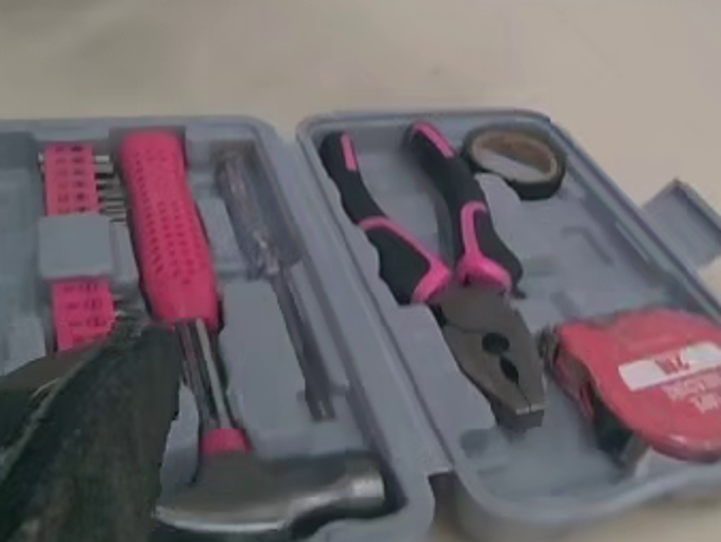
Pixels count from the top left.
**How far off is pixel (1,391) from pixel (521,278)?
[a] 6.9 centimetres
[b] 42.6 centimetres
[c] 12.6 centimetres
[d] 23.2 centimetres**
[d] 23.2 centimetres

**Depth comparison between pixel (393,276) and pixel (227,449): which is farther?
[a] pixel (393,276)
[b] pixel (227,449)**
[a] pixel (393,276)

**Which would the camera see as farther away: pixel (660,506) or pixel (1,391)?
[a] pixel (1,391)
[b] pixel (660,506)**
[b] pixel (660,506)

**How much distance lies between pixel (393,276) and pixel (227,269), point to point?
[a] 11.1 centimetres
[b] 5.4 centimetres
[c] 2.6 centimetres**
[b] 5.4 centimetres

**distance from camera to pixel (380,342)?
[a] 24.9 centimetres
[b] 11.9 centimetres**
[a] 24.9 centimetres

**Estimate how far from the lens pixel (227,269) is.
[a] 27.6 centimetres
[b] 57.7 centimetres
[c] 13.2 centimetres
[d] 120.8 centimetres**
[a] 27.6 centimetres

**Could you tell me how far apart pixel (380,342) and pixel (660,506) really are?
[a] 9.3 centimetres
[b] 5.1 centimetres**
[a] 9.3 centimetres

